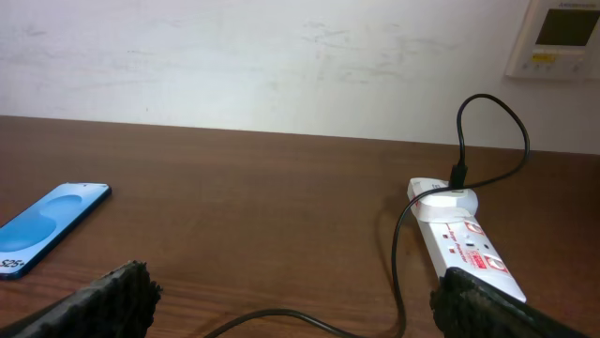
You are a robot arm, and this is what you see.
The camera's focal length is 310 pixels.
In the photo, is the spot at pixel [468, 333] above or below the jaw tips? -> below
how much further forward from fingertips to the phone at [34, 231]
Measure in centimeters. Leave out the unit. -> 20.5
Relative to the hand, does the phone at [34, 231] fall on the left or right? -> left
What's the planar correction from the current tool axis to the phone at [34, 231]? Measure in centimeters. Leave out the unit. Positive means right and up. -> -29.8, -13.5
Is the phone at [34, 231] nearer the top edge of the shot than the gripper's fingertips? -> yes
